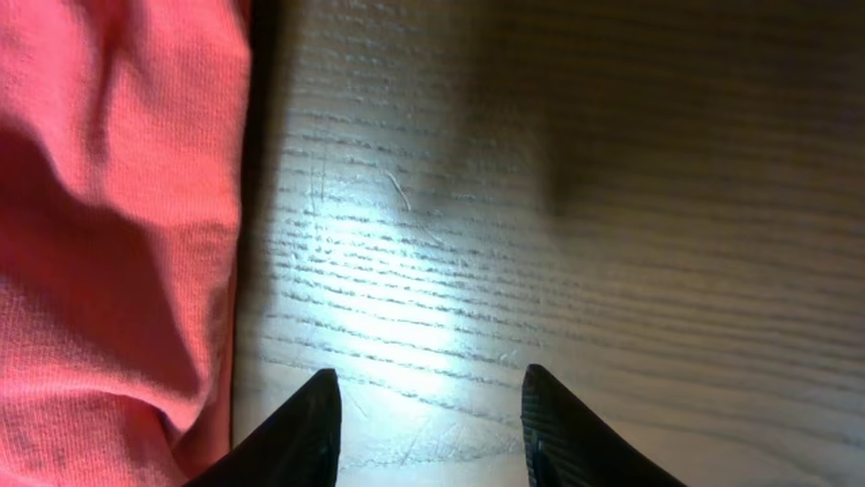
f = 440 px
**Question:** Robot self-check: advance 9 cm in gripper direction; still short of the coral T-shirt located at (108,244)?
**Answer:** Nope

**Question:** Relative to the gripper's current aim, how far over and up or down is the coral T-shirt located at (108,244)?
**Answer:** Left: 9.9 cm, then up: 1.5 cm

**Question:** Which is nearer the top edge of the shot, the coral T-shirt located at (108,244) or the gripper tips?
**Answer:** The coral T-shirt located at (108,244)

